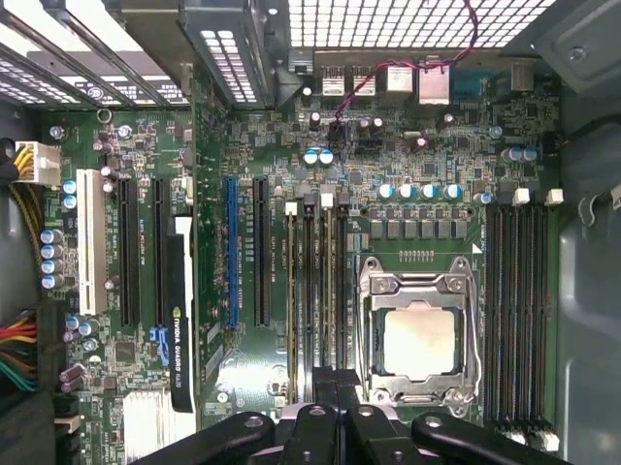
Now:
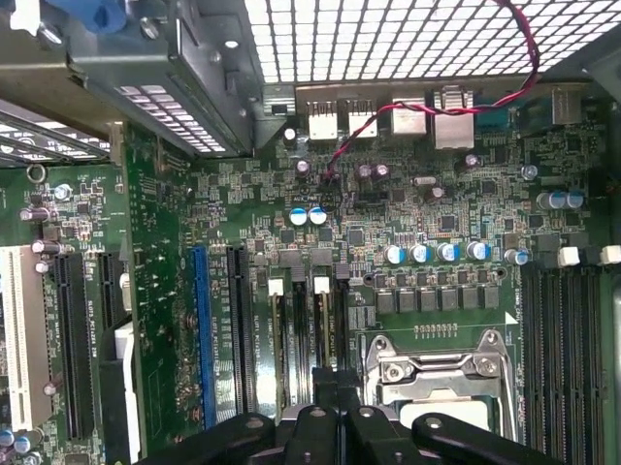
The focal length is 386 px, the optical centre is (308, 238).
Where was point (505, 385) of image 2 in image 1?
[469, 301]
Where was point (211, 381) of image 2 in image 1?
[234, 288]
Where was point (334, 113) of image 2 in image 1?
[342, 76]
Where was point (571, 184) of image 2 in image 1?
[528, 143]
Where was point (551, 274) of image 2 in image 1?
[509, 212]
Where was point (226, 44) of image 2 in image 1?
[269, 11]
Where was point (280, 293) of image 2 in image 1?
[295, 213]
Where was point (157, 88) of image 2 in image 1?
[228, 34]
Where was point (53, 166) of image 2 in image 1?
[118, 110]
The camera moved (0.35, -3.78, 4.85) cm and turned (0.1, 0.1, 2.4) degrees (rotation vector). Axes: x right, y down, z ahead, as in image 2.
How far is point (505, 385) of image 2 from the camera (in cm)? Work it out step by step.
Match in image 1: (469, 301)
Lens distortion: small
Without the rotation = (469, 301) rotated by (-0.1, -0.1, -2.4) degrees = (471, 295)
Parallax in y = 295 − 385 = -90 px
Pixels from centre = 295 − 238 = 57 px
Depth = (focal length × move down − pixels from centre × move ahead) / parallax = (386 × (-3.78) − 57 × 4.85) / (-90) = (-1459.08 − 276.45) / (-90) = -1735.53 / (-90) = 19.3 cm
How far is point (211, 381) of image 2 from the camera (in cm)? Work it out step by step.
Match in image 1: (234, 288)
Lens distortion: small
Without the rotation = (234, 288) rotated by (-0.1, -0.1, -2.4) degrees = (235, 292)
Parallax in y = 292 − 381 = -89 px
Pixels from centre = 292 − 238 = 54 px
Depth = (focal length × move down − pixels from centre × move ahead) / parallax = (386 × (-3.78) − 54 × 4.85) / (-89) = (-1459.08 − 261.9) / (-89) = -1720.98 / (-89) = 19.3 cm
